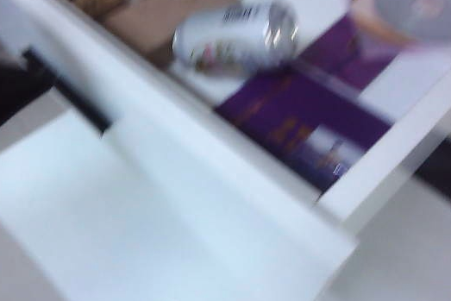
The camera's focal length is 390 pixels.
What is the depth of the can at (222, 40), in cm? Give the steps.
Physical size ≈ 12.3 cm
Endpoints: (172, 46), (296, 32)
Size in pixels = sqrt((296 - 172)^2 + (46 - 32)^2) = 125 px
Distance from the camera = focal length * physical size / size in pixels = 390 * 12.3 / 125 = 38.4 cm
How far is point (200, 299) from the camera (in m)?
0.470
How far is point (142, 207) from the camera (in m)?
0.545
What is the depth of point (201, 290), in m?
0.476
